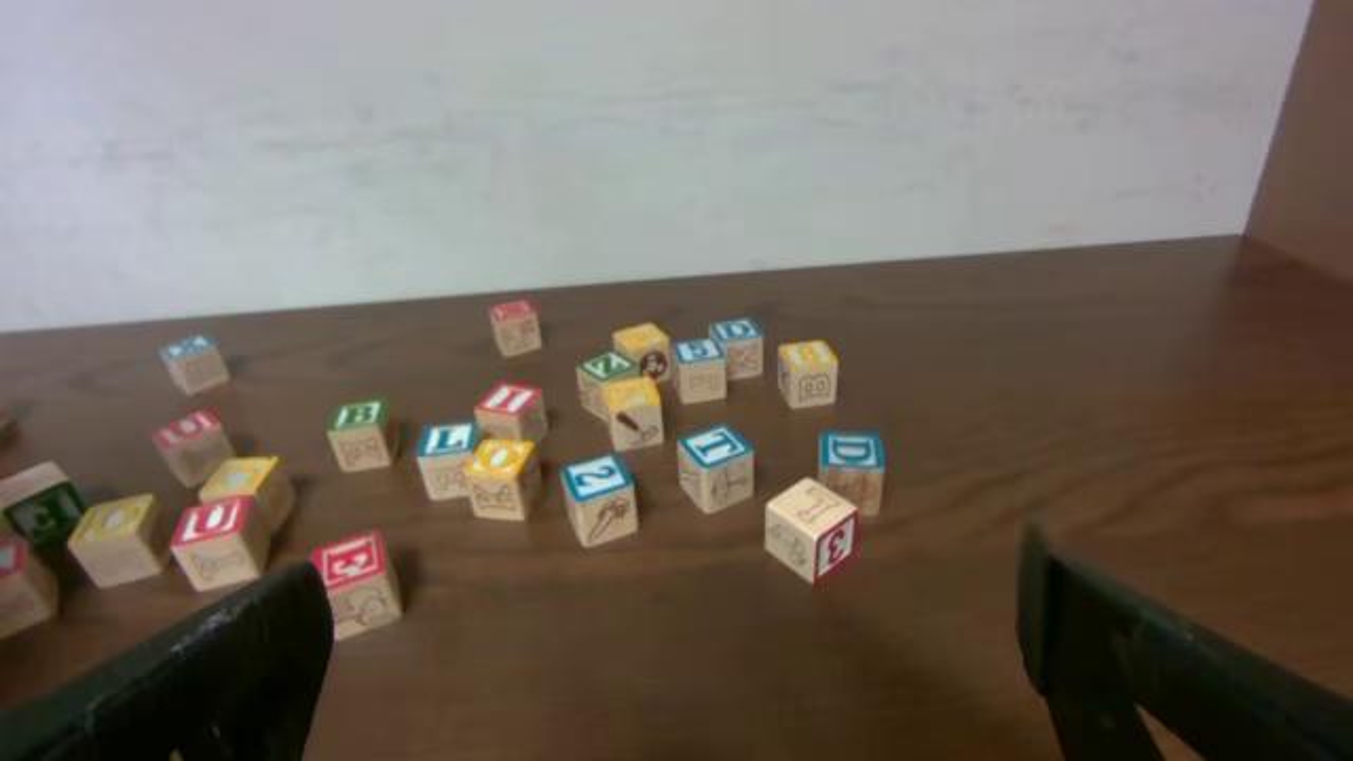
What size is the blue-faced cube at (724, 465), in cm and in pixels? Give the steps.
Real size: about 4.0 cm
Opposite edges: (681, 481), (753, 455)
Size in pixels = sqrt((753 - 681)^2 + (481 - 455)^2) = 77 px
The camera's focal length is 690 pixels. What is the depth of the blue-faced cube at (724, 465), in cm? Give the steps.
Distance from the camera = focal length * real size / size in pixels = 690 * 4.0 / 77 = 35.8 cm
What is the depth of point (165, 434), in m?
0.39
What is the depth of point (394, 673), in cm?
28.3
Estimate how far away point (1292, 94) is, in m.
0.57
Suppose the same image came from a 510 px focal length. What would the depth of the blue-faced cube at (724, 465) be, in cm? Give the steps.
Distance from the camera = focal length * real size / size in pixels = 510 * 4.0 / 77 = 26.5 cm
